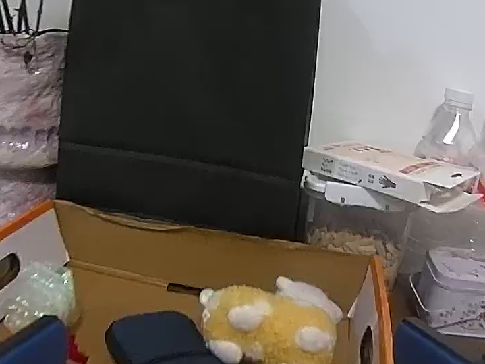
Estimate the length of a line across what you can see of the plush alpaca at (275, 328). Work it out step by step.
True span ~ 9.8 cm
Endpoints: (203, 307), (334, 346)
Span in the image = sqrt((334 - 203)**2 + (346 - 307)**2) = 137 px
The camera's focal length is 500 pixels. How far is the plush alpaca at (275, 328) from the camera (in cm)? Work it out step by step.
Distance from the camera = focal length * true span / span in the image = 500 * 9.8 / 137 = 35.8 cm
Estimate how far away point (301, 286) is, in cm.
42.1
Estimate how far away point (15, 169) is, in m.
0.509
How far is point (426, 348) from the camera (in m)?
0.112
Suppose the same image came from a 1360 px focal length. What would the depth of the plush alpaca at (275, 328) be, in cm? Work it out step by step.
Distance from the camera = focal length * true span / span in the image = 1360 * 9.8 / 137 = 97.3 cm
